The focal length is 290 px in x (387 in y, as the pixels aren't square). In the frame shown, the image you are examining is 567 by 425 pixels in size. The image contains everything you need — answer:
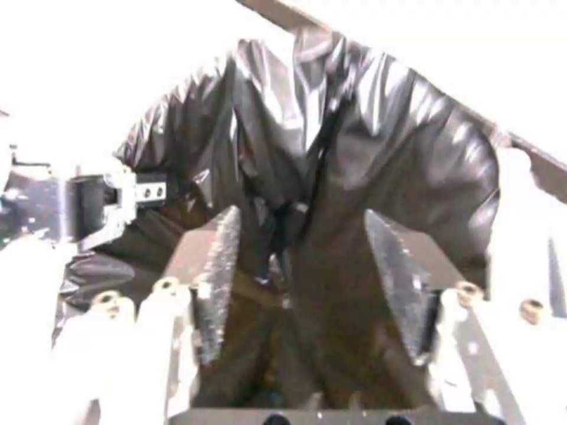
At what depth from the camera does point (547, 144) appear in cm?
45.3

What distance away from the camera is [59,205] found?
16.2 cm

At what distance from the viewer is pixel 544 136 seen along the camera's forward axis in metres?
0.451

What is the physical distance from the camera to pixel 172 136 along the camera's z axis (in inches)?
9.45

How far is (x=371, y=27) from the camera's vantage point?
0.535m

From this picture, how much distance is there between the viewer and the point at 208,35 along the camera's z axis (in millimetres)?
645

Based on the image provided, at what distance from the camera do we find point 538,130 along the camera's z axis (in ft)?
1.488

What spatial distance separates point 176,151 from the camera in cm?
25.0

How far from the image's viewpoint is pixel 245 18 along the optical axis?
65.1 cm
